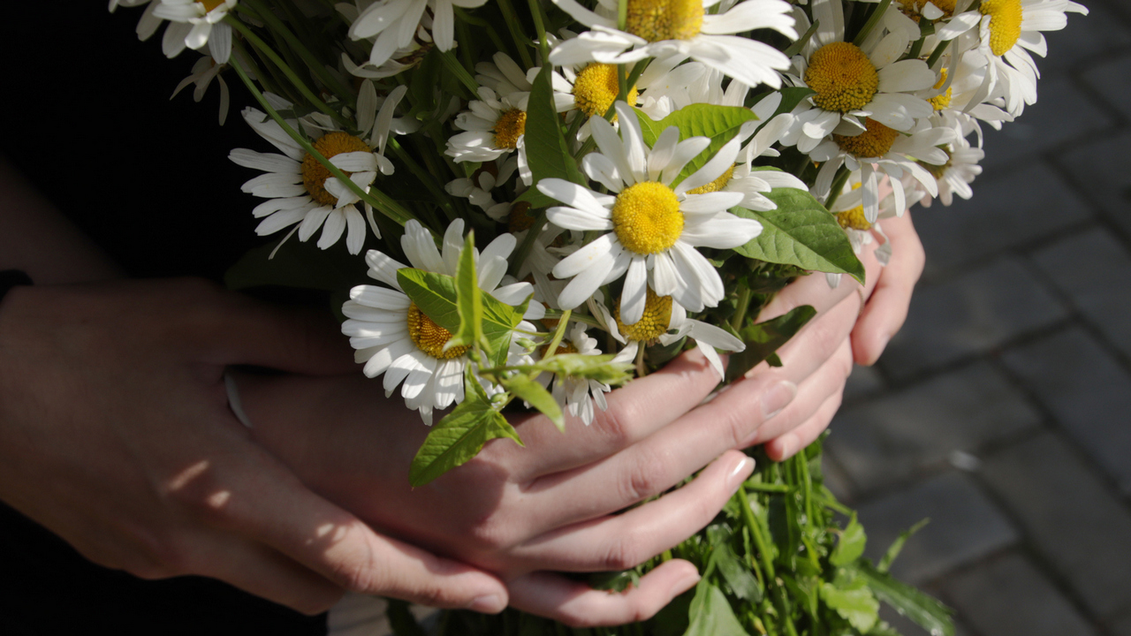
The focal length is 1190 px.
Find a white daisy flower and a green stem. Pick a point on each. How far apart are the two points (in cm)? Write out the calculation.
White daisy flower: at (647, 217), depth ≈ 29.8 cm
Green stem: at (311, 151), depth ≈ 29.6 cm
Offset across the image ≈ 8.5 cm
Depth offset = 29.8 - 29.6 = 0.2 cm
Straight-line distance = √(offset across the image² + depth offset²) = √(8.5² + 0.2²) = 8.5 cm
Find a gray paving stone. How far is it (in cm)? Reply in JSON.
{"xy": [928, 425], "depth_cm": 87.1}
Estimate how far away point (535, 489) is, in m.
0.404
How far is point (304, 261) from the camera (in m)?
0.364
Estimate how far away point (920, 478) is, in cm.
84.5
